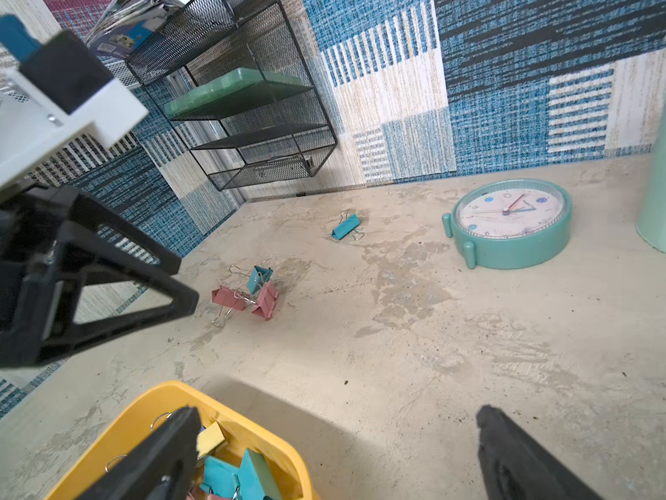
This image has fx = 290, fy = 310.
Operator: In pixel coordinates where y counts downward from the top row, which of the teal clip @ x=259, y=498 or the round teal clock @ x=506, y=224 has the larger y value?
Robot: the teal clip
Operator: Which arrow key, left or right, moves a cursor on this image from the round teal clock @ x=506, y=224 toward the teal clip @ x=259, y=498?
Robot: left
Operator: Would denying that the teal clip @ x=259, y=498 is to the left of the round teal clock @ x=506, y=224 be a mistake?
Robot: yes
